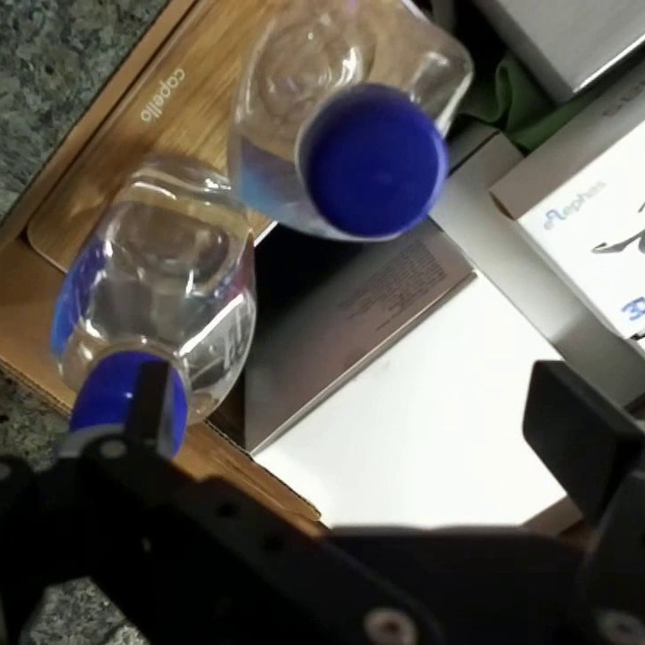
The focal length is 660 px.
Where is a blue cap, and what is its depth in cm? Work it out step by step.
Pixel: (373, 146)
Endpoints: (319, 111), (425, 216)
Size in pixels = √((425 − 319)² + (216 − 111)²) = 149 px
Physical size ≈ 3.0 cm
Distance = focal length × physical size ÷ size in pixels = 660 × 3.0 ÷ 149 = 13.3 cm
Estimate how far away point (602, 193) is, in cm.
26.7
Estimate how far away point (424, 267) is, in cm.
31.9
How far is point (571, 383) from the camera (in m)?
0.144
